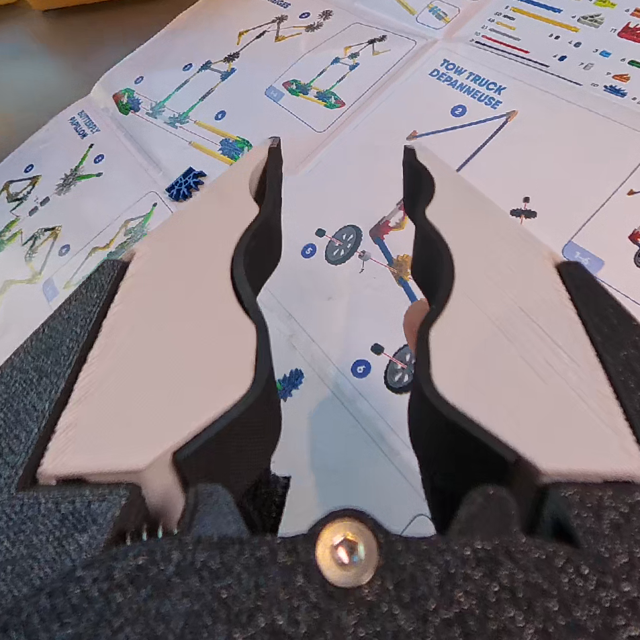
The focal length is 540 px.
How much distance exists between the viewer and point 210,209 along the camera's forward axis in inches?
4.21

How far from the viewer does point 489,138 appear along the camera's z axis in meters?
0.207

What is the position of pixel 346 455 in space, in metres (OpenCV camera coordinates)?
(0.009, 0.039, 0.183)

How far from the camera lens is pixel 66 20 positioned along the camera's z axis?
0.403 m

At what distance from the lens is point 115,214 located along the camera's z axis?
0.905ft

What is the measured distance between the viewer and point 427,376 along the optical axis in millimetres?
77

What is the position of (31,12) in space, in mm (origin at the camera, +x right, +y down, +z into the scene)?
(-252, -271, 438)

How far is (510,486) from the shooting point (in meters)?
0.069

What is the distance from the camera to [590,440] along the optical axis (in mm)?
69

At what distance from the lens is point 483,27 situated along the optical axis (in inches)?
9.11
